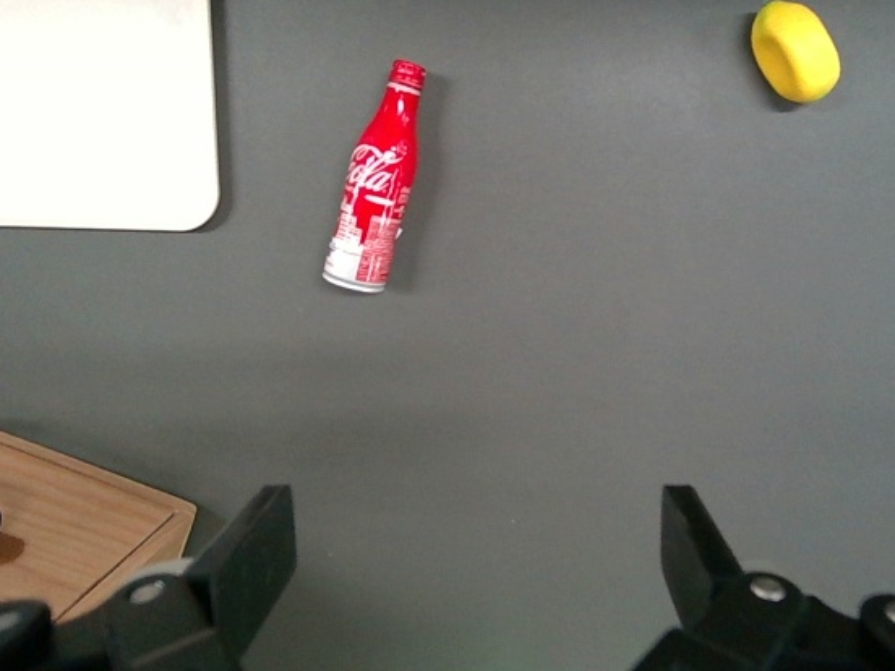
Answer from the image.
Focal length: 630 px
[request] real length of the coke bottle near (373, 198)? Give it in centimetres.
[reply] 19.1 cm
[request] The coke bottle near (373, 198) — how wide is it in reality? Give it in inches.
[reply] 2.1 in
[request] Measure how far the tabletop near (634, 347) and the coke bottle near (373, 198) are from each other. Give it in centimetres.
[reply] 26.5 cm
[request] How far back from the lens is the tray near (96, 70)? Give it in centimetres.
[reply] 52.7 cm
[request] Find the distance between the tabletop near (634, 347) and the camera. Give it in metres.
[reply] 0.569 m
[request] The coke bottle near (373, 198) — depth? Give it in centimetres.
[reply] 49.9 cm
